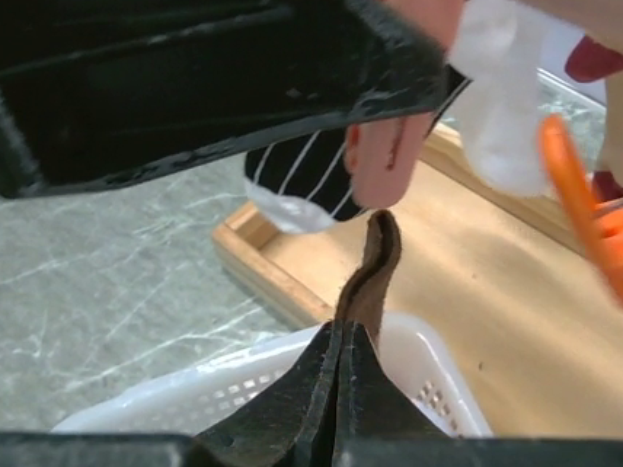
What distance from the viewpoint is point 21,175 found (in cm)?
10.4

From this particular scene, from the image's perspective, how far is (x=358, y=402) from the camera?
0.09 meters

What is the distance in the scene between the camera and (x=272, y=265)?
1.562 ft

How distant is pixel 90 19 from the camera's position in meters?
0.10

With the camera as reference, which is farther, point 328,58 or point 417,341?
point 417,341

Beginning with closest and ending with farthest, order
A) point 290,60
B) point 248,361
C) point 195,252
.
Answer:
point 290,60 < point 248,361 < point 195,252

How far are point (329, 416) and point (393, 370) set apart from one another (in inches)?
12.32

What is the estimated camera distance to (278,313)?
0.51m

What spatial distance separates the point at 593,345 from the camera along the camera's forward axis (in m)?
0.46

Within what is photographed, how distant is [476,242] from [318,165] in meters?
0.28

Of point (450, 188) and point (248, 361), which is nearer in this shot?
point (248, 361)

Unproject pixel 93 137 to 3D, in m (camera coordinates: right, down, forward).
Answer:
(-0.040, -0.018, 0.111)

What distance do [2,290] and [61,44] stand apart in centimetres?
51.8

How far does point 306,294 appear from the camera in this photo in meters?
0.46

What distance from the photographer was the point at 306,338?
0.37m

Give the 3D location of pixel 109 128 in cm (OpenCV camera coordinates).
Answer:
(-3.7, -1.9, 11.2)

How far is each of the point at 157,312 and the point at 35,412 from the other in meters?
0.12

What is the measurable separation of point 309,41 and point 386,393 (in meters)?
0.06

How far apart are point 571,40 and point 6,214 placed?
639 millimetres

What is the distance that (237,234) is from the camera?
0.51 m

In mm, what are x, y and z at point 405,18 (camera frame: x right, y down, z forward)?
(18, -40, 108)

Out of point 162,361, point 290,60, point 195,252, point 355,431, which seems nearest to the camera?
point 355,431

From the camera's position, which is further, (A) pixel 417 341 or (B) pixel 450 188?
(B) pixel 450 188
